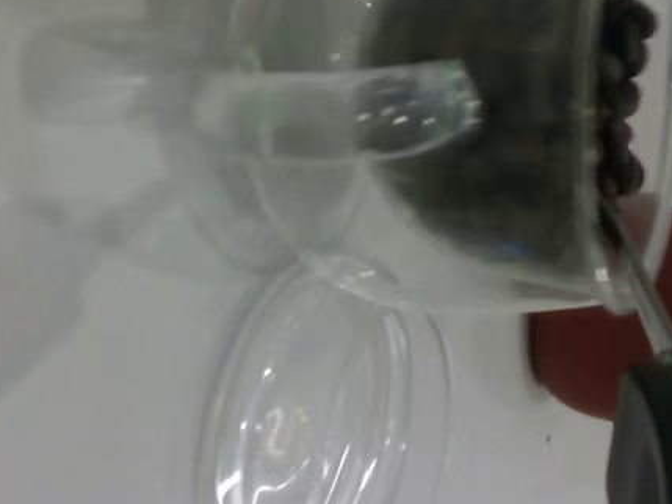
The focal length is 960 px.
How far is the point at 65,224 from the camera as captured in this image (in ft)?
0.556

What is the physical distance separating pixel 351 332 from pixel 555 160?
118 millimetres

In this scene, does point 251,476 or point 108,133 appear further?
point 251,476

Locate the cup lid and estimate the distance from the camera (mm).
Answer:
(315, 437), 255 mm

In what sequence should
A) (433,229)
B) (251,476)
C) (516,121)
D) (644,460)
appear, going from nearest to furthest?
(644,460) → (516,121) → (433,229) → (251,476)

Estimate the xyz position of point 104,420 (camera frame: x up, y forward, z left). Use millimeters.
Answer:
(-32, 184, 44)

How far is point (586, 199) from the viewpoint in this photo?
0.159m

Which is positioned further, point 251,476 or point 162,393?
point 251,476

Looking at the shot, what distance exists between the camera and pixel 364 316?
0.270 meters

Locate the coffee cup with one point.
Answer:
(466,111)

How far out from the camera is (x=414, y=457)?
0.315m

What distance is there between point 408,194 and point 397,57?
0.026 m

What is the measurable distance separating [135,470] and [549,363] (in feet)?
0.762

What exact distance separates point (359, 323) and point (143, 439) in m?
0.088

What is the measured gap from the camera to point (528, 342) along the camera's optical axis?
40.2 centimetres

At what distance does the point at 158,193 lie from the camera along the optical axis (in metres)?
0.190

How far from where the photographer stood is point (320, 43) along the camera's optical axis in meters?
0.225

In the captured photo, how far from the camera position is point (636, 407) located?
4.63 inches

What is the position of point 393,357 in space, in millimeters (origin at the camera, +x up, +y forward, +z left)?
(-32, 292, -18)
